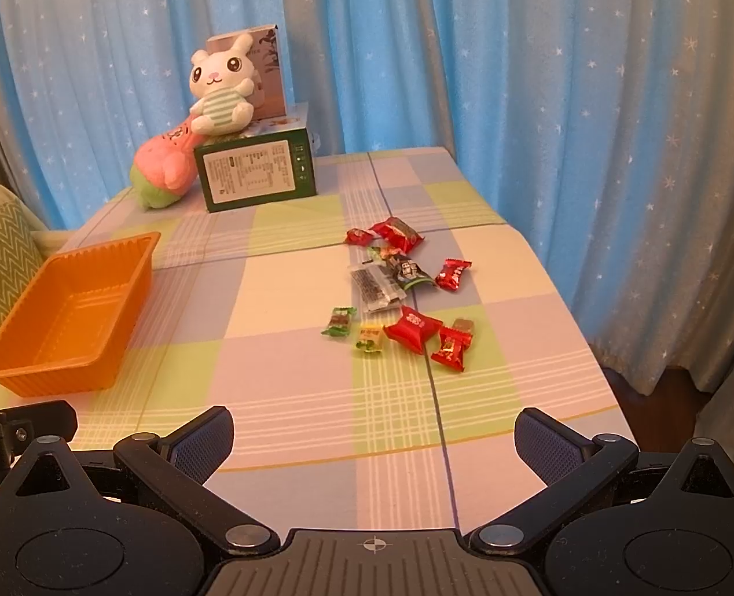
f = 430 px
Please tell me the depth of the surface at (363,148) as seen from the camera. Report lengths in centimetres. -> Approximately 105.3cm.
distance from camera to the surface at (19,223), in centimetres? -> It's roughly 113.4cm from the lens.
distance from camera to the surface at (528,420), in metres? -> 0.112m or so.
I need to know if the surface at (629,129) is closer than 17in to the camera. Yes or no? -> no
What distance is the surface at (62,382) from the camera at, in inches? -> The depth is 15.5in.
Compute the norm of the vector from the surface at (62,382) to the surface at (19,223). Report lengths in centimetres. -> They're about 119.7cm apart.
